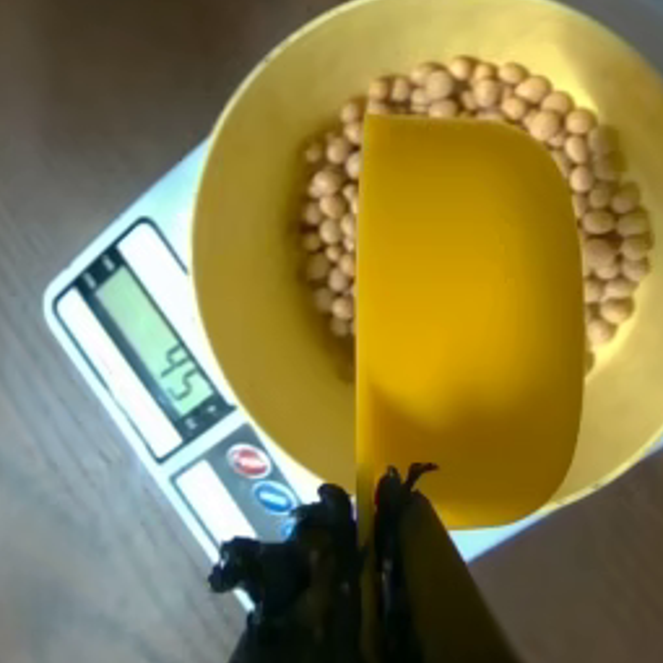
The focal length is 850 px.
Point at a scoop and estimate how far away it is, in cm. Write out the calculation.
Location: (466, 240)
Endpoints: (470, 120), (470, 526)
Apparent span = 526 - 120 = 406 px
Real span: about 6.0 cm
Distance from the camera = focal length * real span / apparent span = 850 * 6.0 / 406 = 12.6 cm
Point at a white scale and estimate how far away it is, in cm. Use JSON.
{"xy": [120, 308], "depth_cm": 28.2}
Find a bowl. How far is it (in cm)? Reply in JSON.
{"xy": [409, 27], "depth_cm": 19.4}
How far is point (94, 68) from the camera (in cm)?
29.4
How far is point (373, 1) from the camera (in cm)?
18.0
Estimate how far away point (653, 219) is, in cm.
20.4
